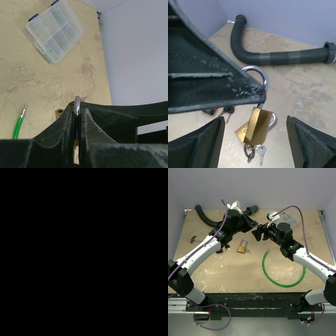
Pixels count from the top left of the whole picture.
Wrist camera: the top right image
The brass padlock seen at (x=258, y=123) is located 0.02 m from the end effector's fingertips.
